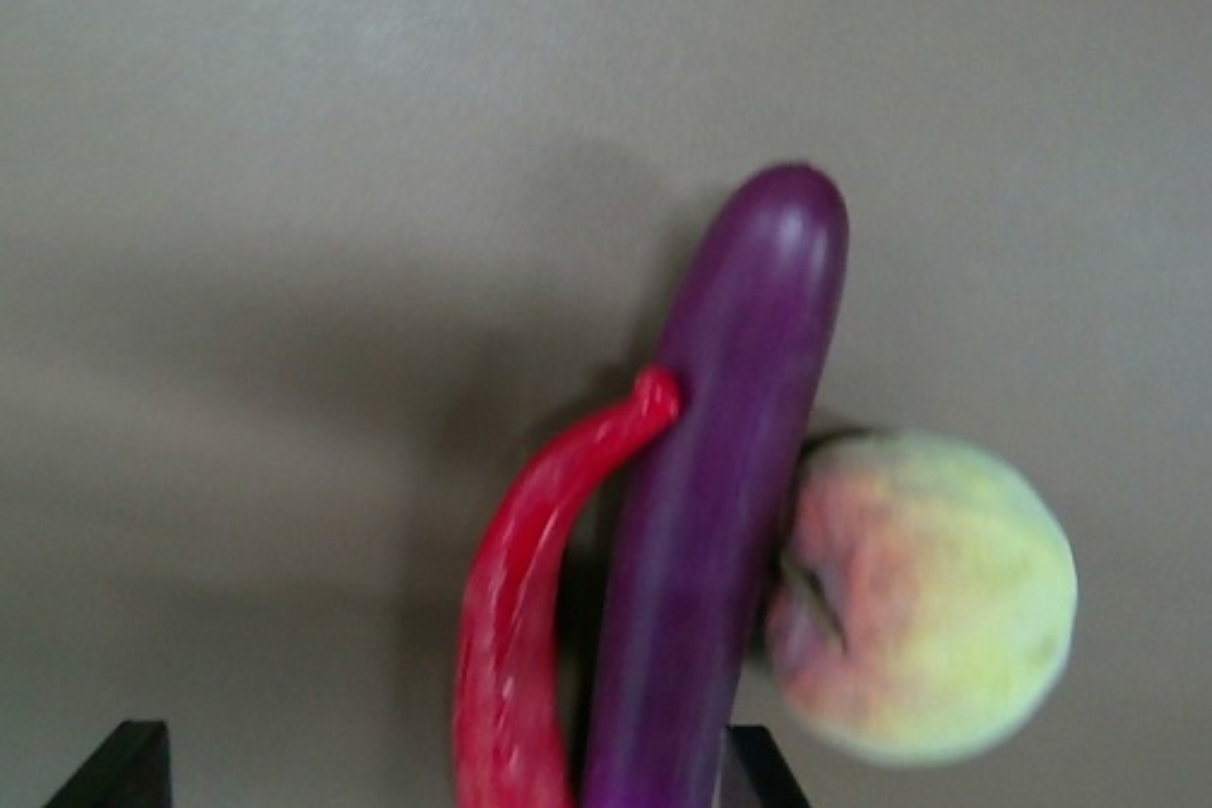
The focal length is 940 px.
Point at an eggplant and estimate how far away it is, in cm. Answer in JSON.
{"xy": [744, 347], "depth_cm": 20.7}
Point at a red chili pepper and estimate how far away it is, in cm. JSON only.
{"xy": [513, 785], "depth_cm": 25.0}
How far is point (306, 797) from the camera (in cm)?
27.0
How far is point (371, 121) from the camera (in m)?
0.225
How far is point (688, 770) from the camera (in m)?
0.247
